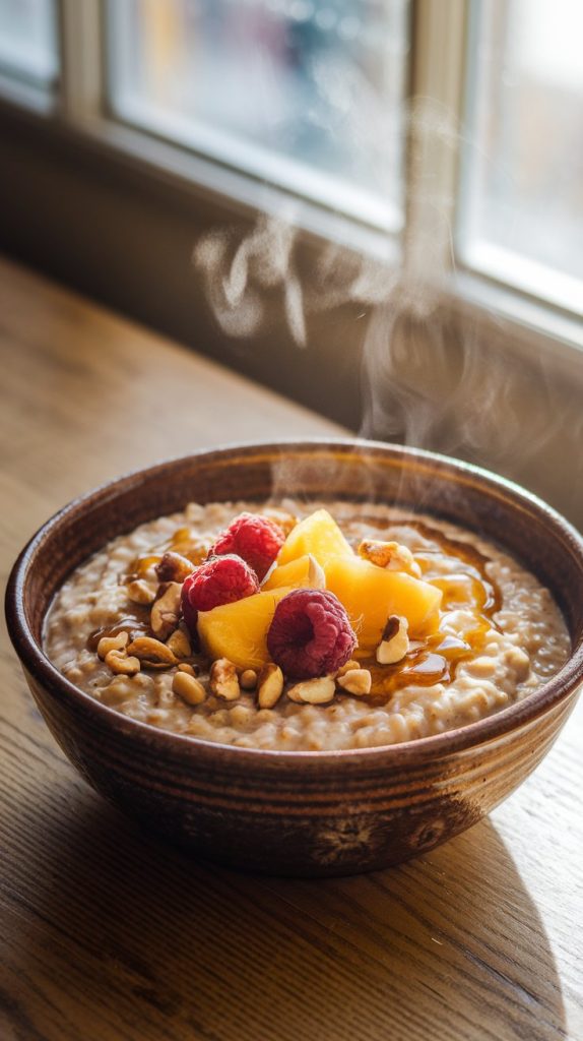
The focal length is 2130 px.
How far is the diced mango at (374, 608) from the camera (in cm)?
55.6
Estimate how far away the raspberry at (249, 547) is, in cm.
57.2
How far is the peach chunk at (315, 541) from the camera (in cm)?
56.8
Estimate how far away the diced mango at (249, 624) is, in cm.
54.4
